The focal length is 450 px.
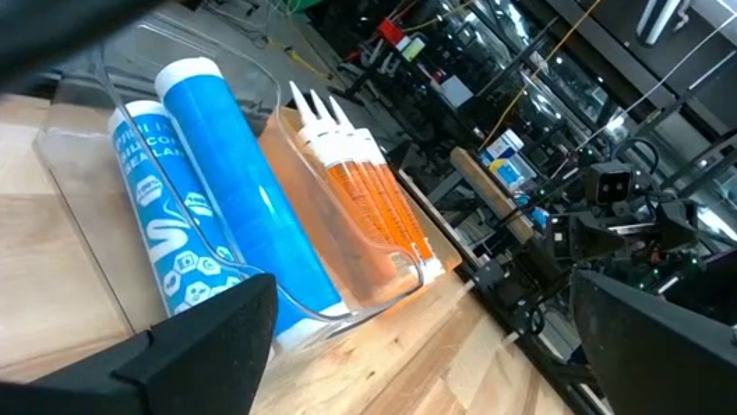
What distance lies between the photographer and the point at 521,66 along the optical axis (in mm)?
3932

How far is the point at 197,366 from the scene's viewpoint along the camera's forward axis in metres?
0.071

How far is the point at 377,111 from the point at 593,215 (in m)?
4.166

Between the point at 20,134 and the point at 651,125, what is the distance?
4170mm

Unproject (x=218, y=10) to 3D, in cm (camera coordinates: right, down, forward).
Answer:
(-114.5, -150.4, 352.1)

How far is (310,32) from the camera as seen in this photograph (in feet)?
14.987

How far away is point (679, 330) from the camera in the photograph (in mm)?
71

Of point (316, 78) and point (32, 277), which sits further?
point (316, 78)

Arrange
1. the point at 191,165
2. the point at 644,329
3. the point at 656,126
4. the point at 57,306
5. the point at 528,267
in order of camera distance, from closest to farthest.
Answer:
the point at 644,329
the point at 57,306
the point at 191,165
the point at 528,267
the point at 656,126

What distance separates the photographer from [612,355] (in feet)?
0.288

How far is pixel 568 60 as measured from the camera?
378.9 centimetres

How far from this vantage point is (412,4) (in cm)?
423.6

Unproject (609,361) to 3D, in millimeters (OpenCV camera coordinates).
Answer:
(49, 31, 88)

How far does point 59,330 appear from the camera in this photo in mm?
242

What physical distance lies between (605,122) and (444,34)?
1617 millimetres

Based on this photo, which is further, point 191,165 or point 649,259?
point 649,259

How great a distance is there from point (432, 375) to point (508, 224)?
1.594 meters

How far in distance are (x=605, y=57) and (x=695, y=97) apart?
0.760m

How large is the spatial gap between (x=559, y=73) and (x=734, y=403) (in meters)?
4.249

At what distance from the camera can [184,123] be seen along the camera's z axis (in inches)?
12.39

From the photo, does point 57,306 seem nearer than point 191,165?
Yes

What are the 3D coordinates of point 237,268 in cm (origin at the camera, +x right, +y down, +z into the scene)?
(-7.9, 3.8, 27.9)

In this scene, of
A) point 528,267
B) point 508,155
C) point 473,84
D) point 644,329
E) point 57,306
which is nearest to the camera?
point 644,329
